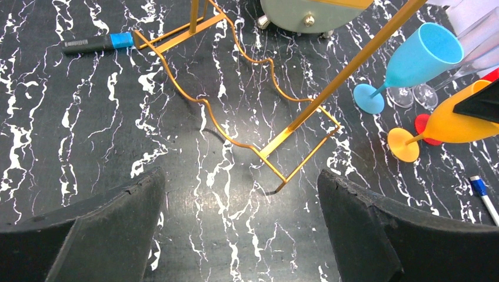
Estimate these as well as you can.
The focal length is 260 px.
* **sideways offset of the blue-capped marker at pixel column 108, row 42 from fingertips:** Left: 0.223m.
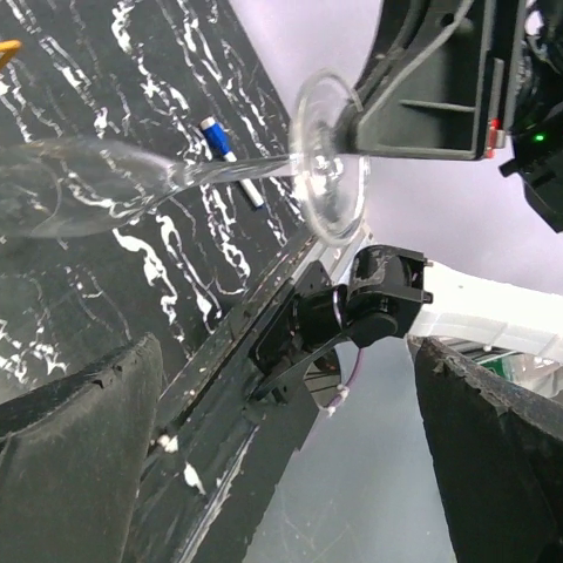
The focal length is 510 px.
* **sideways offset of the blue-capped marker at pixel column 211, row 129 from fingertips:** Left: 0.083m.
